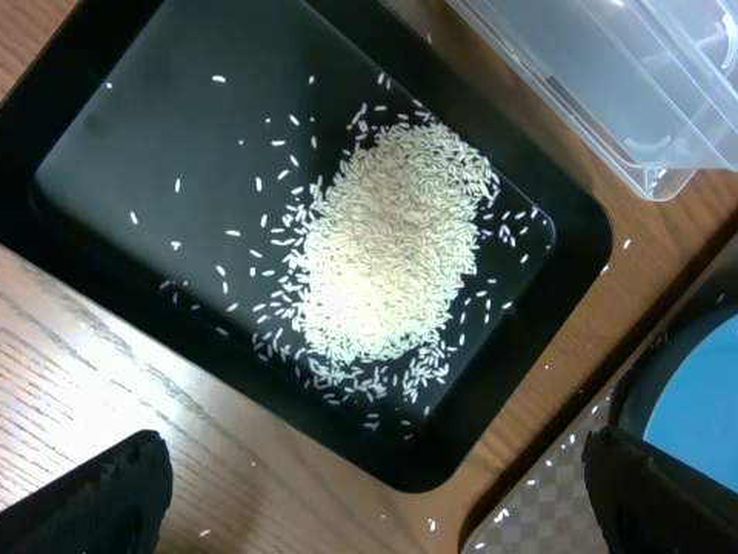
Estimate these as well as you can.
Measured in 3D, the distance from the surface at (x=558, y=500) to the surface at (x=280, y=173) is 0.275 m.
Measured in 3D, the distance from the surface at (x=31, y=285) to the surface at (x=412, y=208) is 0.201 m.
Measured in 3D, the distance from the surface at (x=285, y=274) to the surface at (x=695, y=373) is 0.279 m.
The range from the camera to the surface at (x=695, y=373) is 0.330 m.
Along the camera's viewing axis, the surface at (x=31, y=285) is 0.250 m out.
Of the two, the surface at (x=558, y=500) and the surface at (x=280, y=173), the farther is the surface at (x=558, y=500).
